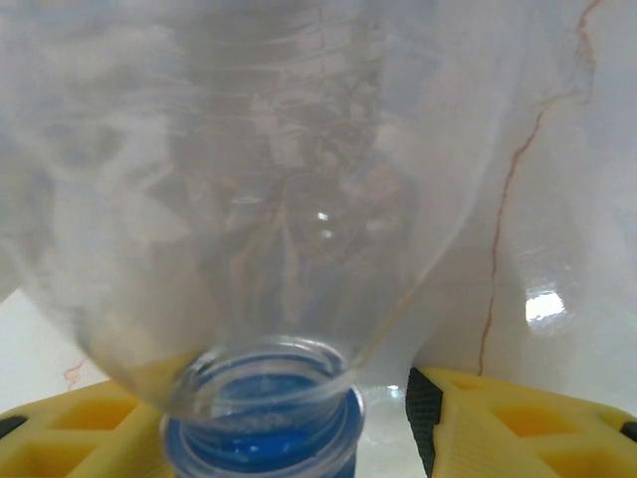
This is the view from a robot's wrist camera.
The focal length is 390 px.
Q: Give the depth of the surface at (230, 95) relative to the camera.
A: 80 mm.
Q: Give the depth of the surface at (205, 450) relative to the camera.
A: 70 mm.
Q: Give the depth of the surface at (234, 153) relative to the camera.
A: 83 mm.
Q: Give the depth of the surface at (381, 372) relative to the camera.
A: 92 mm.
